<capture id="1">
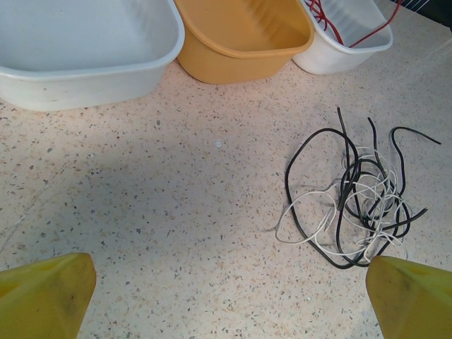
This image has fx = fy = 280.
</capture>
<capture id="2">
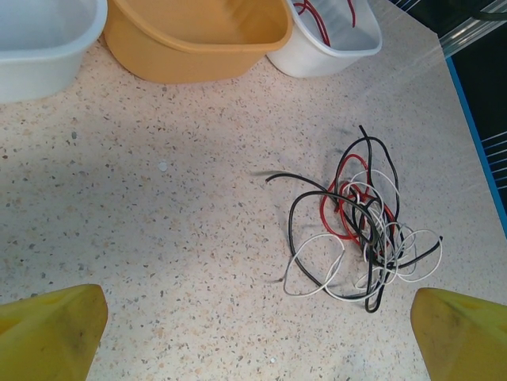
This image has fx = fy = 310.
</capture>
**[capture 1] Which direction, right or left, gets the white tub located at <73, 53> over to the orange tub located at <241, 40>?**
right

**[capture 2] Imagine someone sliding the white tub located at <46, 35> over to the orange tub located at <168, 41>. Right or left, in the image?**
right

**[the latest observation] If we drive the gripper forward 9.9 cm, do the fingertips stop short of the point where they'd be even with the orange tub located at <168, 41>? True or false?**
true

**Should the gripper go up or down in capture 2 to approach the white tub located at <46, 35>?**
up

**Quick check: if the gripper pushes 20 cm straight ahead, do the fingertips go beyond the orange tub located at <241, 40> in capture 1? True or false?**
false

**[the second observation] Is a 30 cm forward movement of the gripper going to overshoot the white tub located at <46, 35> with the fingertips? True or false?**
true

